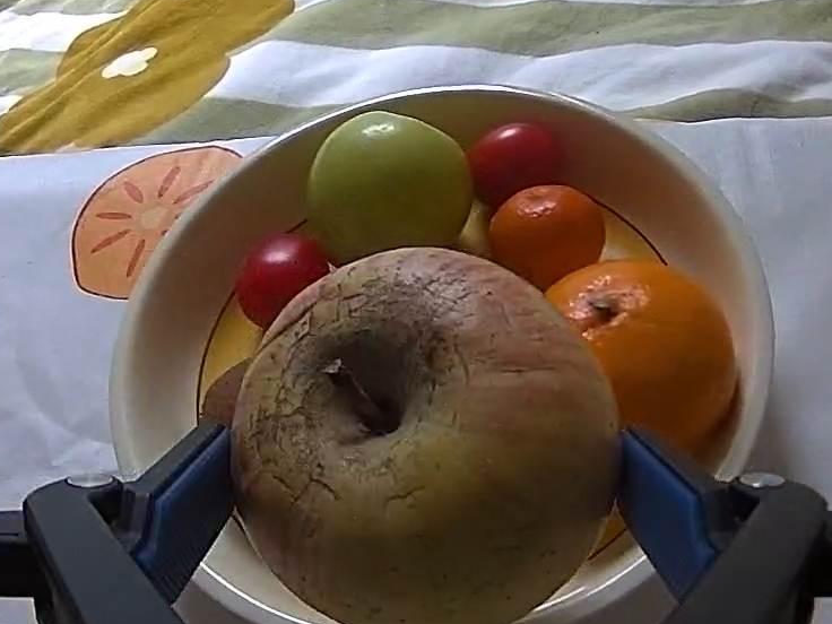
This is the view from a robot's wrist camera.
In photo terms, if a rope tied to the bowl seen at (183, 331) is pulled rightwards, does the bowl seen at (183, 331) move away from the centre or toward the centre? Toward the centre
If detections are sorted by top-left-origin y in ascending order, which comes first, the green apple seen at (384, 183) or the large russet apple seen at (422, 423)? The green apple
Suppose a cable pulls the green apple seen at (384, 183) and the large russet apple seen at (422, 423) toward the lens at the same speed. Does the large russet apple seen at (422, 423) arrive first? Yes
